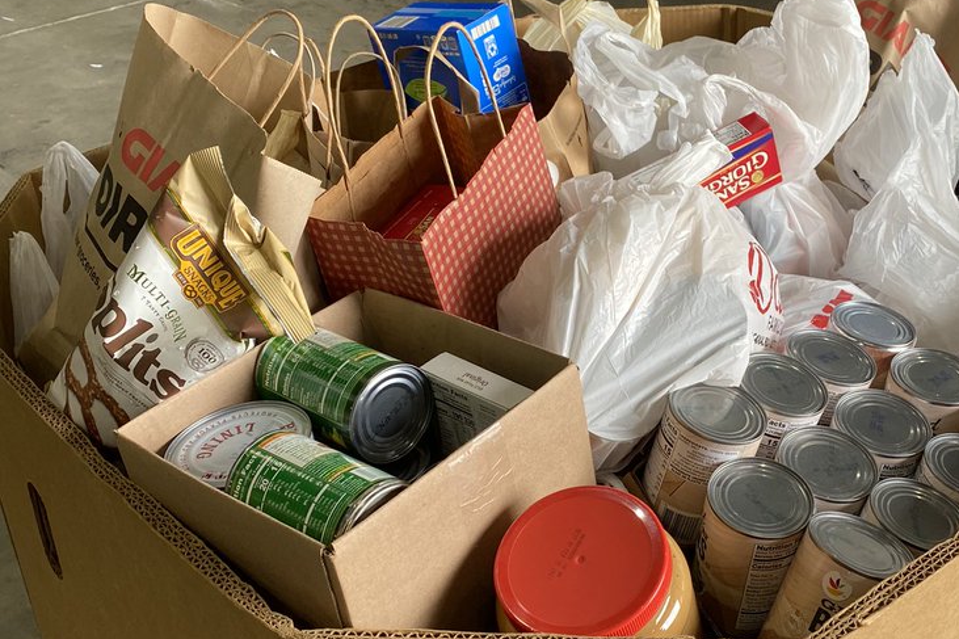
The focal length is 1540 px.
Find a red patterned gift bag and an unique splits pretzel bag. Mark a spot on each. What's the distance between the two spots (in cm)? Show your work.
Red patterned gift bag: at (436, 204), depth ≈ 125.9 cm
Unique splits pretzel bag: at (181, 303), depth ≈ 106.7 cm
Gap in the image plane ≈ 18.0 cm
Depth gap = 125.9 - 106.7 = 19.2 cm
Distance = sqrt(gap in the image plane^2 + depth gap^2) = sqrt(18.0^2 + 19.2^2) = 26.3 cm
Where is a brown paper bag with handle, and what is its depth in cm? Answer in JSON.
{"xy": [171, 129], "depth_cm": 119.7}
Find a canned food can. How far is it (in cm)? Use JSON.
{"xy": [748, 542], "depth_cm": 103.1}
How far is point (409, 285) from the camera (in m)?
1.158
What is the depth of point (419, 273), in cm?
114.5
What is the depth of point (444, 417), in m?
1.040
